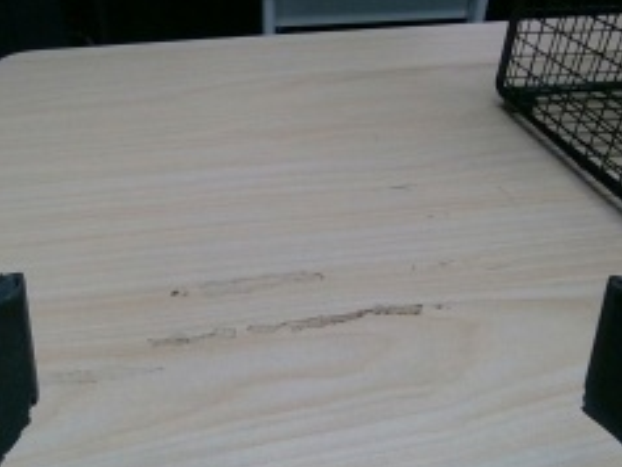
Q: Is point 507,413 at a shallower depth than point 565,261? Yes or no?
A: yes
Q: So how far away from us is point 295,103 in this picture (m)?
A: around 0.379 m
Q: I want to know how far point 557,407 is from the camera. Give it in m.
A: around 0.175 m
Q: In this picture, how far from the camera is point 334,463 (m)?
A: around 0.157 m
